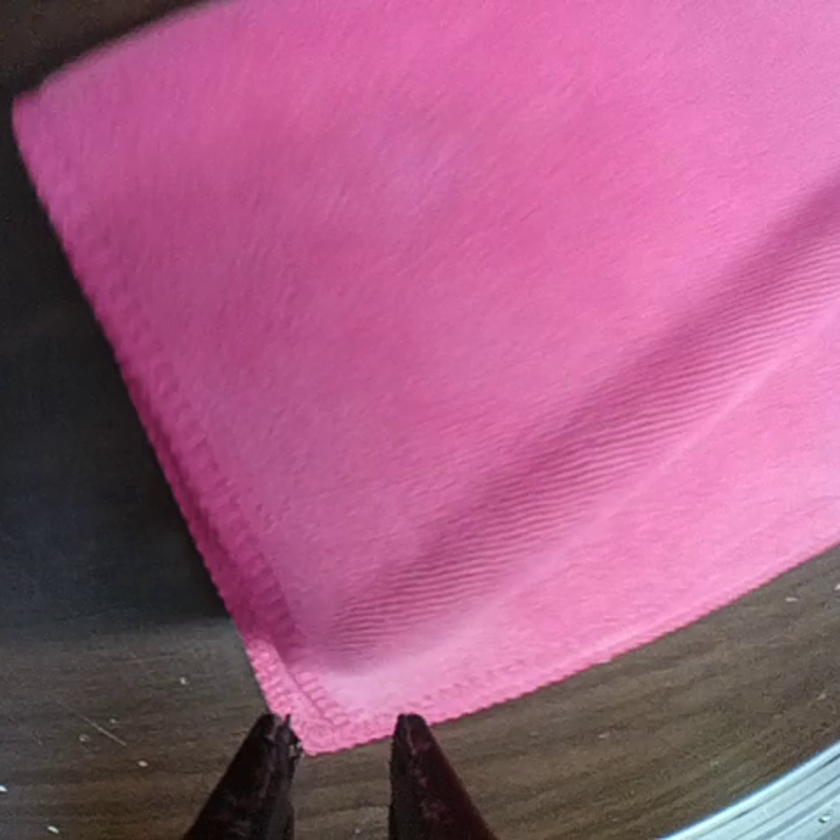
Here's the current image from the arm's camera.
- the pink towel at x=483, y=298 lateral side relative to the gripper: Right.
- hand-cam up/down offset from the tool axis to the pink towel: 6.9 centimetres up.
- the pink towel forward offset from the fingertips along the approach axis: 3.4 centimetres.
